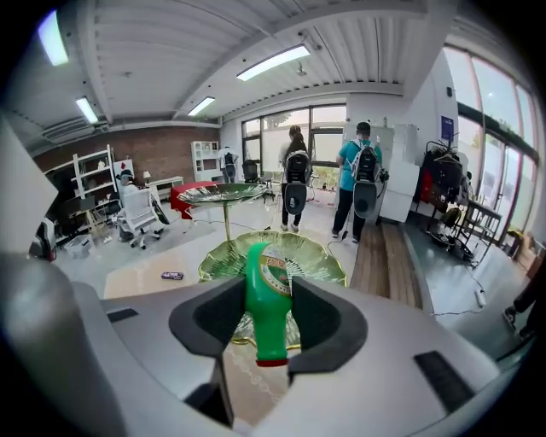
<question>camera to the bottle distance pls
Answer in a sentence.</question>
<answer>The camera is 8.3 cm from the bottle.</answer>
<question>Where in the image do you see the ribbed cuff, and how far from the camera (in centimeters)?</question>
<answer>I can't find the ribbed cuff in this picture.</answer>
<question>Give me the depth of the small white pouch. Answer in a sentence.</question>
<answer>I can't answer that: there isn't a small white pouch in the photo.</answer>
